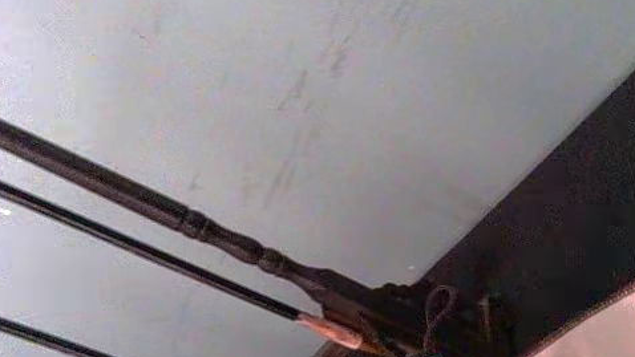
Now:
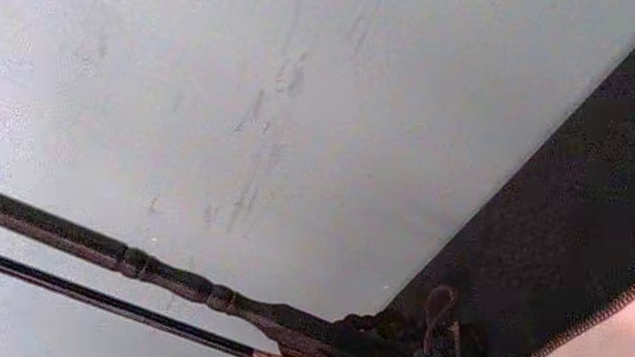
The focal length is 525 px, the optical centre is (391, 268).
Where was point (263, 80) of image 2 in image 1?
[308, 60]
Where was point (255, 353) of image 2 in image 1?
[300, 314]
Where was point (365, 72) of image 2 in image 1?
[406, 55]
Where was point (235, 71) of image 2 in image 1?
[282, 51]
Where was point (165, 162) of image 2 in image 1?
[209, 138]
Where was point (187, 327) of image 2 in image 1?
[239, 287]
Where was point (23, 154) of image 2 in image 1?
[75, 127]
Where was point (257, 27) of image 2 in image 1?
[305, 9]
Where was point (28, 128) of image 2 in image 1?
[82, 101]
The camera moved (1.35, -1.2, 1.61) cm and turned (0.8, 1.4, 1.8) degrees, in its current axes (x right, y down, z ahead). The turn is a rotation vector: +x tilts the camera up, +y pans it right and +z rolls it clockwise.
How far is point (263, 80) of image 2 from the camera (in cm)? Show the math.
Same point in image 1: (308, 60)
Lens distortion: small
With the camera's turn undone = (308, 60) rotated by (-0.8, -1.4, -1.8) degrees = (289, 70)
Disparity in x = 289 − 263 = 26 px
Pixels from centre = 289 − 391 = -102 px
Depth = (focal length × move right − pixels from centre × move ahead) ÷ disparity = (525 × 1.35 − (-102) × 1.61) ÷ 26 = (708.75 − (-164.22)) ÷ 26 = 872.97 ÷ 26 = 33.6 cm
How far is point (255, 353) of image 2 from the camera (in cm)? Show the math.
Same point in image 1: (300, 314)
Lens distortion: small
With the camera's turn undone = (300, 314) rotated by (-0.8, -1.4, -1.8) degrees = (288, 325)
Disparity in x = 288 − 255 = 33 px
Pixels from centre = 288 − 391 = -103 px
Depth = (focal length × move right − pixels from centre × move ahead) ÷ disparity = (525 × 1.35 − (-103) × 1.61) ÷ 33 = (708.75 − (-165.83)) ÷ 33 = 874.58 ÷ 33 = 26.5 cm
